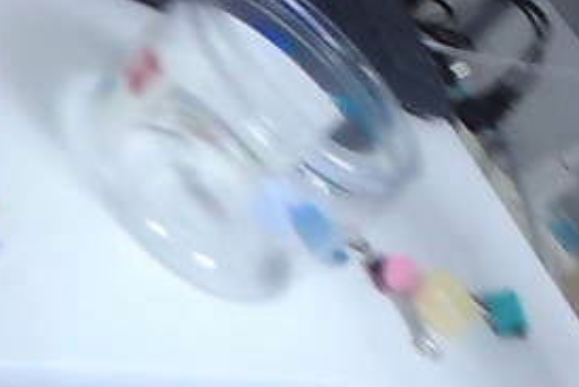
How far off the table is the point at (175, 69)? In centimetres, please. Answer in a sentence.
It's 4.7 cm up.

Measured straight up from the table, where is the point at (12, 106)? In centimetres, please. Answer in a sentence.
It's 0.0 cm up.

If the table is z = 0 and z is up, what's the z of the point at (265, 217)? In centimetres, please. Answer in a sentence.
Its height is 3.1 cm.

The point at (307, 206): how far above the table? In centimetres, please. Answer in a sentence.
It's 4.4 cm up.

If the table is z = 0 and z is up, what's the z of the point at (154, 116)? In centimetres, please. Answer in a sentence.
Its height is 3.2 cm.

